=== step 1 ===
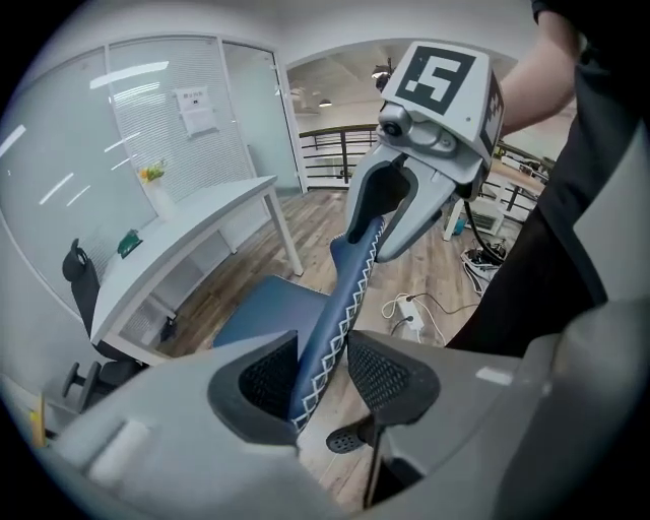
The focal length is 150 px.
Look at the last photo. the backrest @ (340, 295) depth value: 10.5 cm
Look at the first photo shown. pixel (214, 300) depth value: 116.1 cm
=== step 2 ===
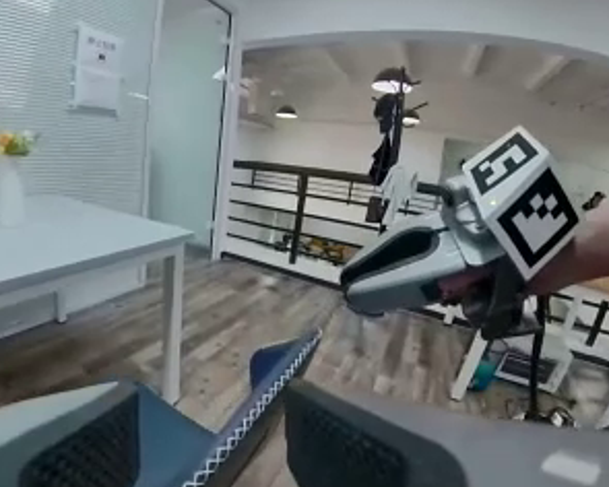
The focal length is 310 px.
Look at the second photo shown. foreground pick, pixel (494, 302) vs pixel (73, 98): pixel (494, 302)
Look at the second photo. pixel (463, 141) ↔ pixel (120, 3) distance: 328.9 cm
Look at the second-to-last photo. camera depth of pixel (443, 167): 8.7 cm
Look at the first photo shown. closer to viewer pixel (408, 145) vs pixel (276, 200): pixel (408, 145)
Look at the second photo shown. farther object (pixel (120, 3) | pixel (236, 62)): pixel (236, 62)
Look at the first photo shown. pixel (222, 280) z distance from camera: 132.7 cm
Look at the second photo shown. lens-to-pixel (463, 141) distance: 315.8 cm
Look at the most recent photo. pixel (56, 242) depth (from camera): 67.5 cm
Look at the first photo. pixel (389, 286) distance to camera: 102.2 cm
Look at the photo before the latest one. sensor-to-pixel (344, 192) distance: 236.8 cm
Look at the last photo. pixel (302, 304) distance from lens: 240.4 cm
